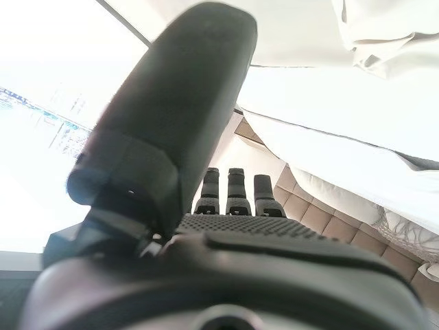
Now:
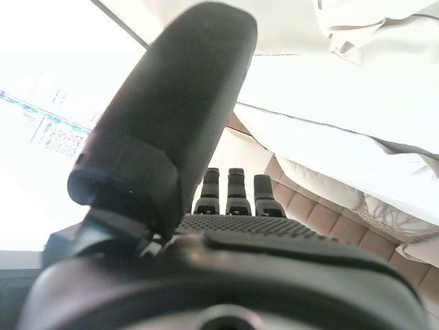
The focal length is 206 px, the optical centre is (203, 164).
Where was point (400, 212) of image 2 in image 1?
[423, 230]
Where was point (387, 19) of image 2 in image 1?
[416, 33]
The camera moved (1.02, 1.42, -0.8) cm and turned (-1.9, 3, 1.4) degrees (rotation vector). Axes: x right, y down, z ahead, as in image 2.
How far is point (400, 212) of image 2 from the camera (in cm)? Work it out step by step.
Match in image 1: (423, 230)
Lens distortion: small
Without the rotation = (423, 230) rotated by (1.9, -3, -1.4) degrees = (401, 214)
Parallax in y = 214 - 212 = 2 px, too small to triangulate
Estimated depth: about 124.4 cm
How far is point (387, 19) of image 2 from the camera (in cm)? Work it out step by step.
Match in image 1: (416, 33)
Lens distortion: small
Without the rotation = (416, 33) rotated by (1.9, -3, -1.4) degrees = (396, 25)
Parallax in x = 396 - 387 = 9 px, too small to triangulate
Estimated depth: about 31.6 cm
